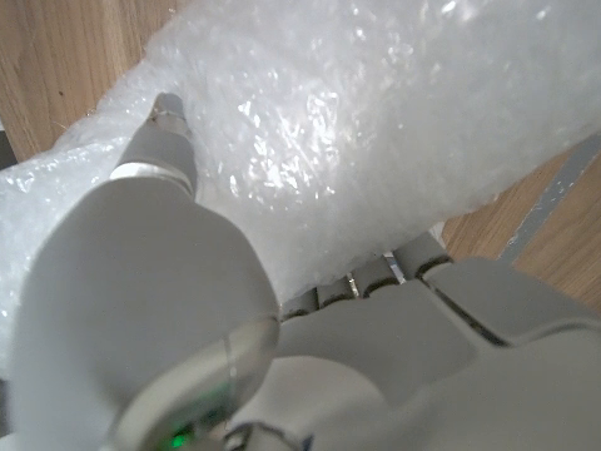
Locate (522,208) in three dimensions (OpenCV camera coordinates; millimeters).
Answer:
(195, -13, 245)

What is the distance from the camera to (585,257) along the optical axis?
26.6cm

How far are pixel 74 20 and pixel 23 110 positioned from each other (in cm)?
9.0

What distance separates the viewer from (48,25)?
0.638 feet

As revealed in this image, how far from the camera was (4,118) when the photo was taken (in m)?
0.231

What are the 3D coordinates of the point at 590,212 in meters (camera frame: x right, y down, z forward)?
(0.251, -0.010, 0.242)

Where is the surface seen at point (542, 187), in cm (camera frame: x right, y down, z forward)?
(20.3, -2.9, 23.4)

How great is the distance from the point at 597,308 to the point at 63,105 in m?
0.542

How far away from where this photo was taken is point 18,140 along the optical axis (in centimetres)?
24.0

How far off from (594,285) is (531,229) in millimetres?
107

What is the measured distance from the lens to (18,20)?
7.64 inches

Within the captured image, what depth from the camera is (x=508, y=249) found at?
0.877 ft

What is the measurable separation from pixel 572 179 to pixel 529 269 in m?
0.090

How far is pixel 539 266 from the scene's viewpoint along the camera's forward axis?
275 mm

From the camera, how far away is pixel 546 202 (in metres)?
0.241

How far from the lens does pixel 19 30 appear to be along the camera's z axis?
0.197 m

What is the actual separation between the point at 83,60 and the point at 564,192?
38.8 centimetres

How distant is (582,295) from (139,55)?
1.499 ft
